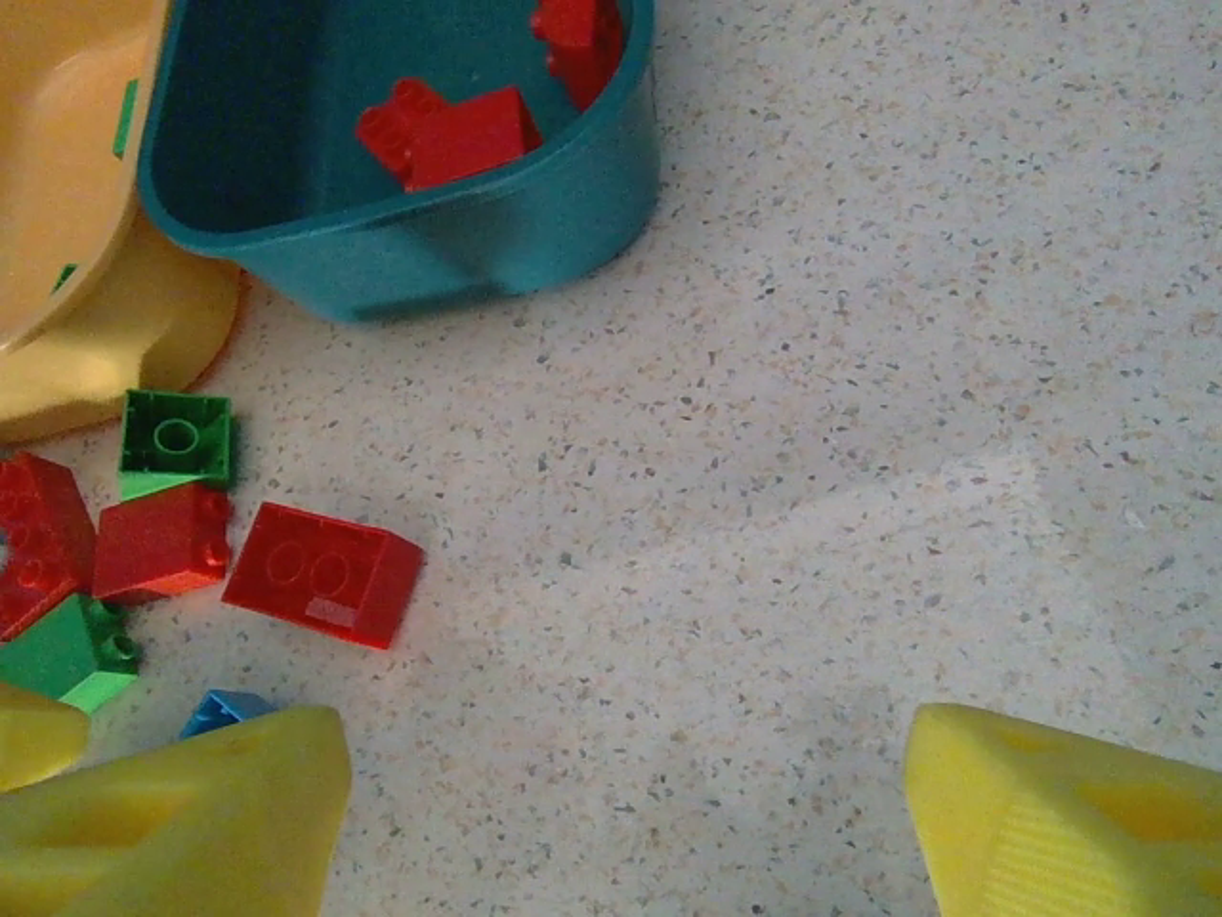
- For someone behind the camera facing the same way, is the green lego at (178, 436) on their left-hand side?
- Yes
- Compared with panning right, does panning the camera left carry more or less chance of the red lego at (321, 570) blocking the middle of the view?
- More
